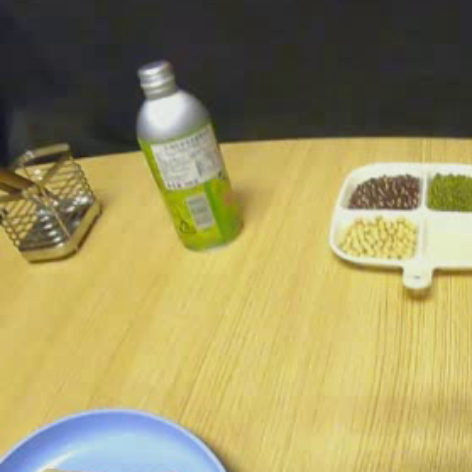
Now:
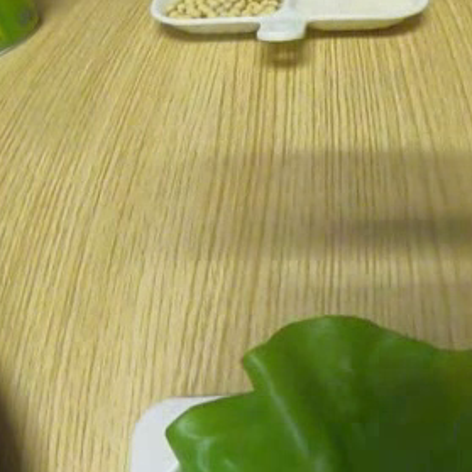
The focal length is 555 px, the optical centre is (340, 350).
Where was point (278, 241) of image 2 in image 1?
[411, 430]
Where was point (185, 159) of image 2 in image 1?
[357, 364]
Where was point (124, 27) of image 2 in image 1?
[308, 248]
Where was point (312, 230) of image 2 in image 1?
[430, 425]
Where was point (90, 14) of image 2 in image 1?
[280, 225]
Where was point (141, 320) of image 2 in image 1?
[330, 460]
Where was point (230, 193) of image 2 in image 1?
[385, 390]
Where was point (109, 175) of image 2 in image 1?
[310, 368]
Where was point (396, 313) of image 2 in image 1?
out of view
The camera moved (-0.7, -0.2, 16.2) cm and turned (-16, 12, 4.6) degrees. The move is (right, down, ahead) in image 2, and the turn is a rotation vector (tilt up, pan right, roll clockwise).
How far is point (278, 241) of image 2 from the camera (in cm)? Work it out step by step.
Match in image 1: (411, 430)
Lens distortion: too large to triangulate
Depth by eye ~ 20.3 cm
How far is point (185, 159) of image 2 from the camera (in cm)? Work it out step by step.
Match in image 1: (357, 364)
Lens distortion: too large to triangulate
Depth by eye ~ 22.0 cm
